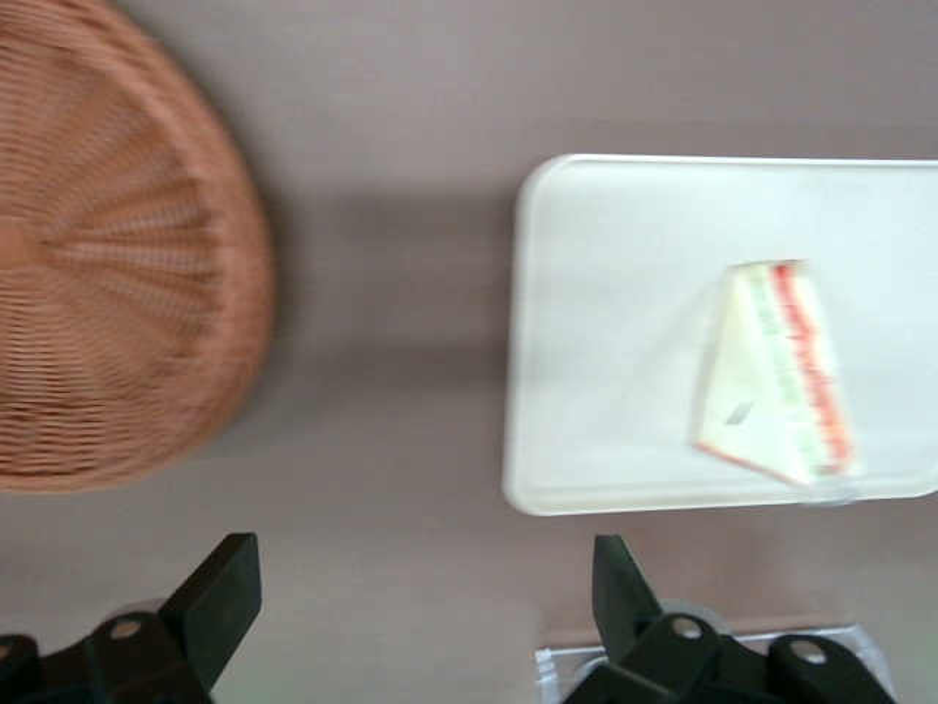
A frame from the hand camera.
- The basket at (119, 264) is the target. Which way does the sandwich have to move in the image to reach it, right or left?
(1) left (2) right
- 1
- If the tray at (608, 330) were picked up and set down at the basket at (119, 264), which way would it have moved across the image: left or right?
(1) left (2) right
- 1
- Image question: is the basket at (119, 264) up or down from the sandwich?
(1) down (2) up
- 2
